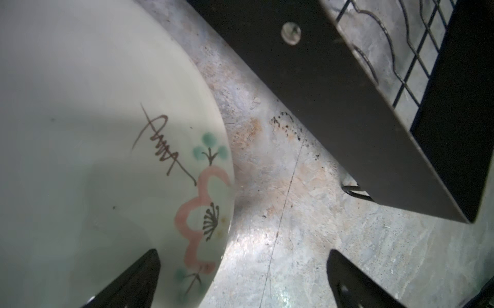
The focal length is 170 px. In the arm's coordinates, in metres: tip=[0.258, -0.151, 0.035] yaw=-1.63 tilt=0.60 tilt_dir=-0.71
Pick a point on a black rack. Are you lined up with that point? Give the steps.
Black rack: pixel (347, 107)
Where the gripper would land if it went straight down: (225, 234)
Offset right in the image ≈ 0.043 m
Offset up in the image ≈ 0.074 m
Image right, in the arm's axes = (cos(yaw), sin(yaw)) = (cos(-1.63), sin(-1.63)) = (-0.059, -0.998)
Image up, in the arm's axes = (-sin(yaw), cos(yaw)) = (0.998, -0.059)
Move = offset right × image right + offset up × image up = 0.043 × (-0.059, -0.998) + 0.074 × (0.998, -0.059) = (0.071, -0.047) m
Target = tip + move = (0.258, -0.151) + (0.071, -0.047) = (0.329, -0.198) m
Distance to move = √(0.071² + (-0.047)²) = 0.085 m
Lined up (within 0.02 m)? 0.085 ≥ 0.02, so no
